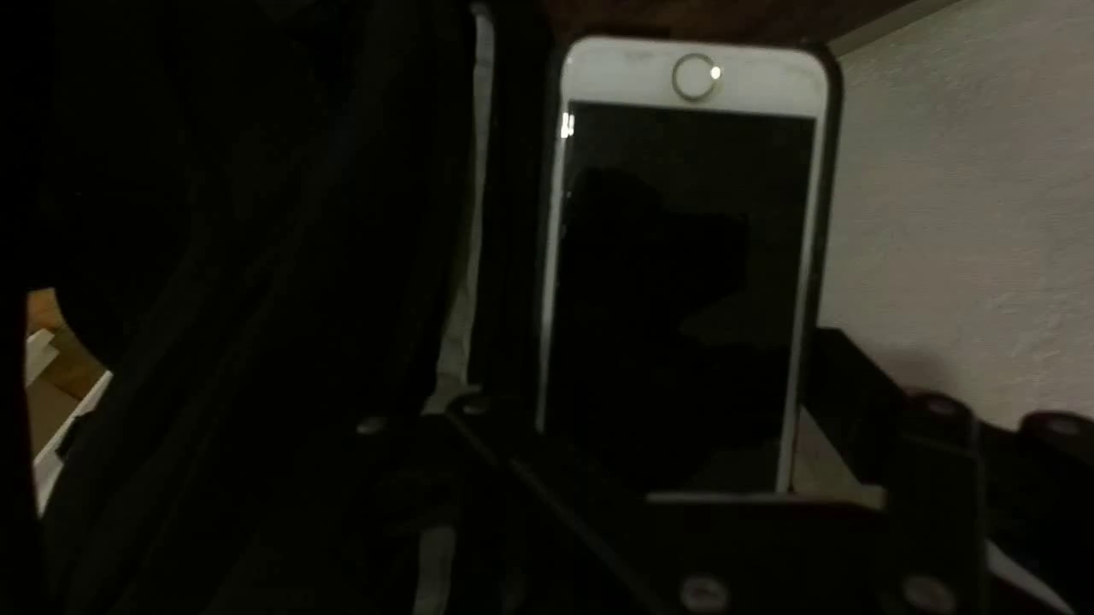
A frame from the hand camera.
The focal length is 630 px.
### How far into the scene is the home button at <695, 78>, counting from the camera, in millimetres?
That's 140 mm.

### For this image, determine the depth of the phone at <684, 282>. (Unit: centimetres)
Looks like 15.0 cm.

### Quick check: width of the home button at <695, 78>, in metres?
About 0.011 m, judging by the image.

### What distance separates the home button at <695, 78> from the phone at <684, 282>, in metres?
Estimated: 0.046 m.

